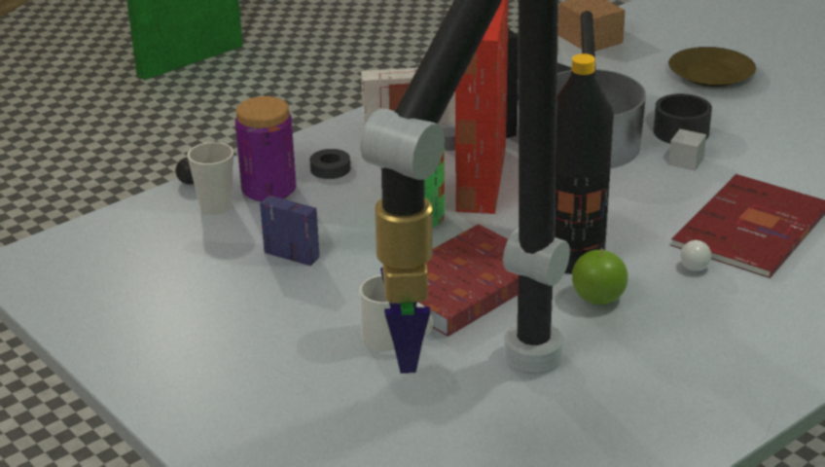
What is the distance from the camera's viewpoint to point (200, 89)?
14.289 feet

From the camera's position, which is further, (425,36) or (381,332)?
(425,36)

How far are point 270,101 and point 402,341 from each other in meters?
0.767

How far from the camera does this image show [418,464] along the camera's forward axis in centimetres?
169.3

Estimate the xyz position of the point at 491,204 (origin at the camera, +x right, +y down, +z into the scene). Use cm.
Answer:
(11.8, -4.3, 215.3)

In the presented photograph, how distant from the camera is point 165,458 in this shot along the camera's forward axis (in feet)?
5.611

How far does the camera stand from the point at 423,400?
1.793 m

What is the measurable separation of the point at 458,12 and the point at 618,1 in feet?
11.519

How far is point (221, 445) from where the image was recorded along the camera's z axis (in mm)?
1729

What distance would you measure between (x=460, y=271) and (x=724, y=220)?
41.8cm

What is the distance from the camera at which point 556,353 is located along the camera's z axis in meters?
1.829

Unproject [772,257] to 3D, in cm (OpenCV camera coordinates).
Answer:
(50.6, 3.3, 202.8)

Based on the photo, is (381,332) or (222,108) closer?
(381,332)

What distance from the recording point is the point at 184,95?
14.170ft

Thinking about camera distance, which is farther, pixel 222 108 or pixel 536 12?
pixel 222 108

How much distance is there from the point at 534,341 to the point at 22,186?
2.399 meters

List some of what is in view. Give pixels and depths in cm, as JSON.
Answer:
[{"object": "plate", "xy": [712, 65], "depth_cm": 256.5}, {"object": "cube", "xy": [687, 150], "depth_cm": 224.8}]

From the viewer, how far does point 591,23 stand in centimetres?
245.3
